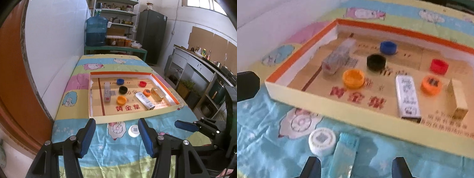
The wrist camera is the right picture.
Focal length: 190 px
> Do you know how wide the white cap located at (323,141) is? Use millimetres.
30 millimetres or so.
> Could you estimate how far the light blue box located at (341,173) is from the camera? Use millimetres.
Close to 178 millimetres.
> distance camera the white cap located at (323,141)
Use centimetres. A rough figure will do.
20 centimetres from the camera.
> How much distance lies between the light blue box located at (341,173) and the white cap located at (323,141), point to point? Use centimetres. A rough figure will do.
4 centimetres or so.
